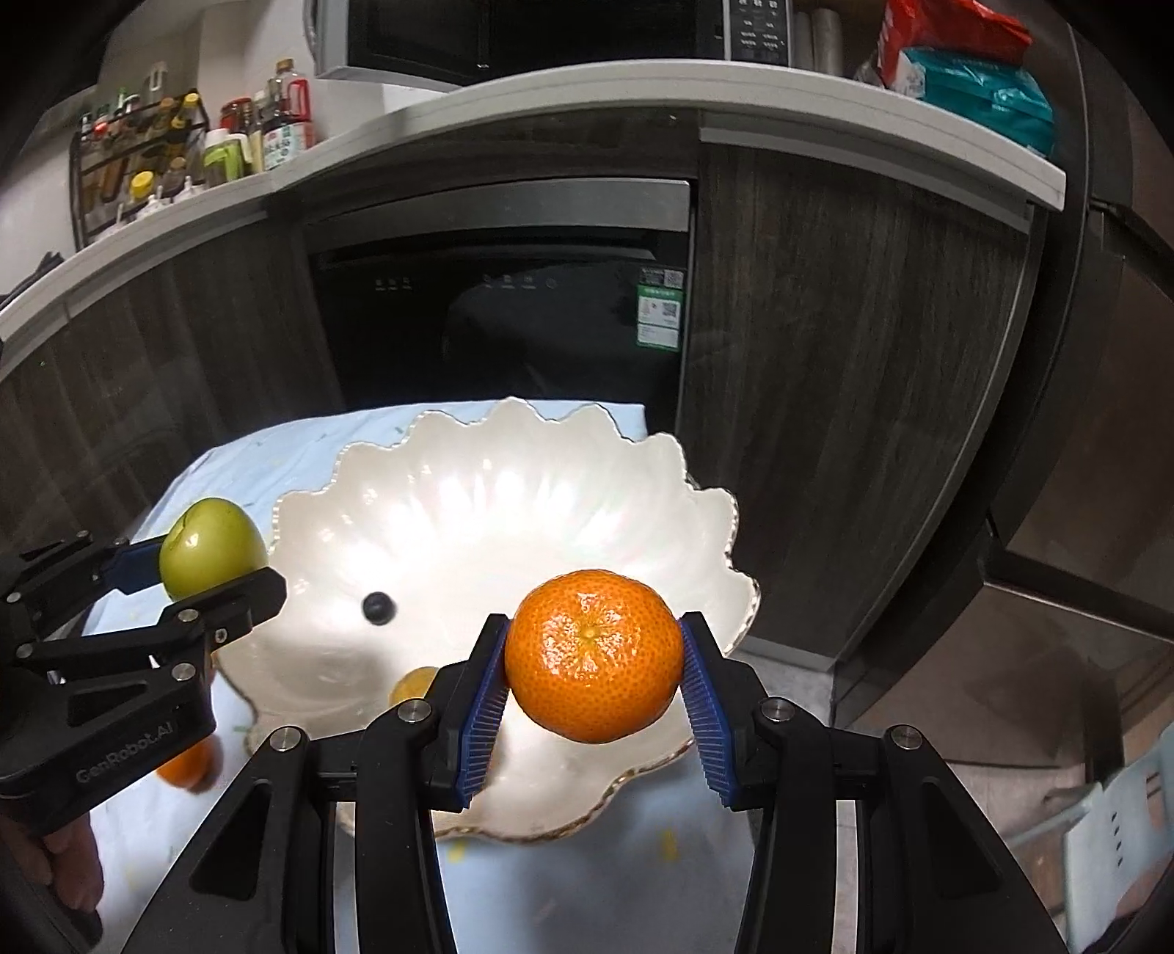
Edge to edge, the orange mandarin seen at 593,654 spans 42mm.
